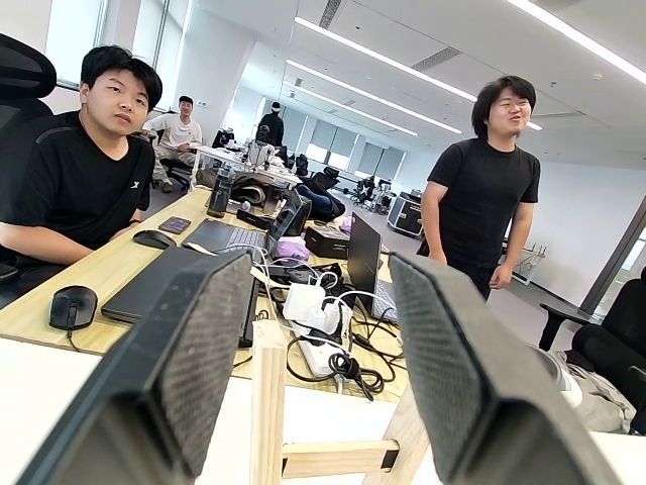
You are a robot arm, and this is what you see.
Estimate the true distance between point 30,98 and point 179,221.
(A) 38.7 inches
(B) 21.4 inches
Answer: B
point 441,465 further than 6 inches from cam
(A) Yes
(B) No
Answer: B
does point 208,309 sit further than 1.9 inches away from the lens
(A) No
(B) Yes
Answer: B
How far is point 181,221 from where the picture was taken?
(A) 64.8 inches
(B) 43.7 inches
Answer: B
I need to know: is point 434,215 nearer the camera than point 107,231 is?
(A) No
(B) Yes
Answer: A
